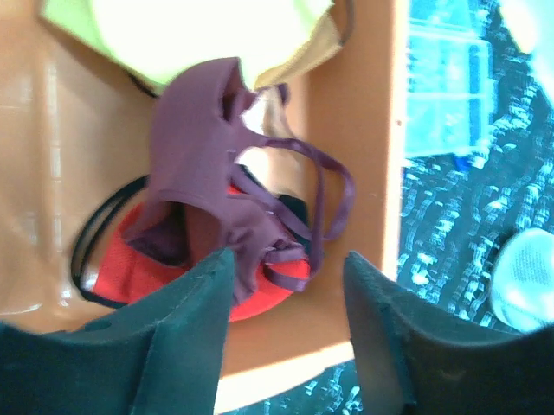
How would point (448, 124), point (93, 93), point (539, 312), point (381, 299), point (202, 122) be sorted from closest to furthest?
point (381, 299) < point (202, 122) < point (93, 93) < point (448, 124) < point (539, 312)

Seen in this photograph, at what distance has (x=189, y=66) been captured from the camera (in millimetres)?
251

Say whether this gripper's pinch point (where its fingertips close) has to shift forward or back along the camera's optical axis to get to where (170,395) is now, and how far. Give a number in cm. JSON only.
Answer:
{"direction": "back", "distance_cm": 7.8}

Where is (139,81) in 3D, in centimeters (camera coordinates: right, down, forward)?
(-10.6, -9.8, 29.6)

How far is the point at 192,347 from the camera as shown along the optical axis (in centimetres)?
8.4

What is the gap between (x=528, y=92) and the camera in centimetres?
56.6

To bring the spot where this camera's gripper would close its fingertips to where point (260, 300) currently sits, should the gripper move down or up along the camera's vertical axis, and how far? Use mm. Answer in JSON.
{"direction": "down", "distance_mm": 51}

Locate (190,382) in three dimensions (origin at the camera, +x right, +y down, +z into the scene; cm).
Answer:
(-1.9, 3.9, 8.3)

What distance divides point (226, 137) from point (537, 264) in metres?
0.507

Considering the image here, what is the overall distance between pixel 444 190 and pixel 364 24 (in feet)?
0.891

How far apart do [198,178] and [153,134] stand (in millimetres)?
44

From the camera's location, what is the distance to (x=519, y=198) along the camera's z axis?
0.577 meters

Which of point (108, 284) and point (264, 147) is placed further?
point (264, 147)

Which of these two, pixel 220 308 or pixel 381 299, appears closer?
pixel 381 299

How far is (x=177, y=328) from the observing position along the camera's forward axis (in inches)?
2.97

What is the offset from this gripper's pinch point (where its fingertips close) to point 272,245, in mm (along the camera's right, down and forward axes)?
(-7, 9, 125)

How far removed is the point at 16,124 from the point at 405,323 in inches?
10.01

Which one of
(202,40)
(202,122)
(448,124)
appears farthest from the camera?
(448,124)

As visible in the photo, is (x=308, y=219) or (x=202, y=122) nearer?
(x=202, y=122)

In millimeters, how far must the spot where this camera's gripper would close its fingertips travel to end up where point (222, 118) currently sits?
115

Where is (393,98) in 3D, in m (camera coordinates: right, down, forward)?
(0.092, -0.086, 0.290)

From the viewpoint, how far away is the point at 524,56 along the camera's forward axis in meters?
0.553

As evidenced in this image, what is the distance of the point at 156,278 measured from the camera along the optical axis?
262 mm

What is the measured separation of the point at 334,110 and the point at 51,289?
0.271 m

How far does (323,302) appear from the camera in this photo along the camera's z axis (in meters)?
0.339

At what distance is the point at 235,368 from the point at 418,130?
1.044 ft

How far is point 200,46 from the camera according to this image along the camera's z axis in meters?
0.251
